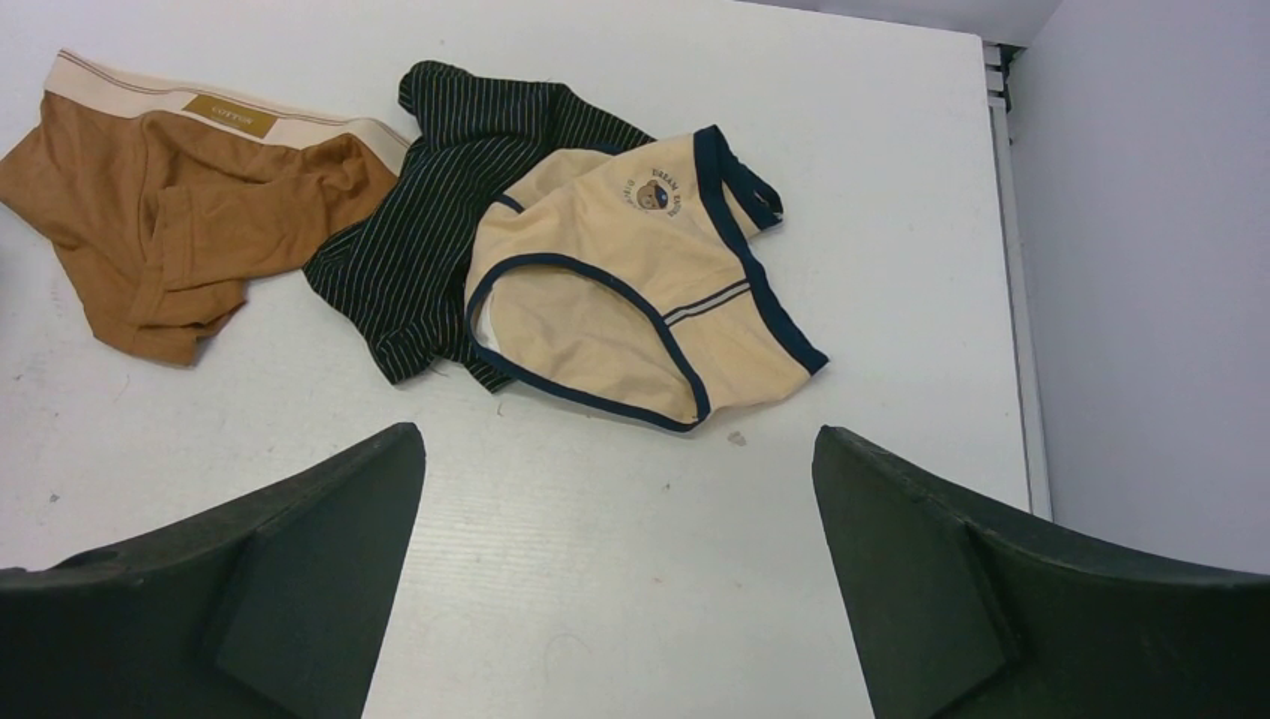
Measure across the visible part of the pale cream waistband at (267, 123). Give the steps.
Actual span ≈ 26.9 cm
Endpoints: (50, 74), (405, 154)
Span in pixels = sqrt((405 - 50)^2 + (154 - 74)^2) = 364 px
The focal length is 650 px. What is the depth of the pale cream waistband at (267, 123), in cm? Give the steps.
Distance from the camera = focal length * actual span / span in pixels = 650 * 26.9 / 364 = 48.0 cm
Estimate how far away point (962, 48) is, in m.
0.54
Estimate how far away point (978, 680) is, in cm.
8.0
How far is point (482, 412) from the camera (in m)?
0.40
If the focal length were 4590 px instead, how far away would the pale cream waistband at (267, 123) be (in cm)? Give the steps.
Distance from the camera = focal length * actual span / span in pixels = 4590 * 26.9 / 364 = 339.2 cm
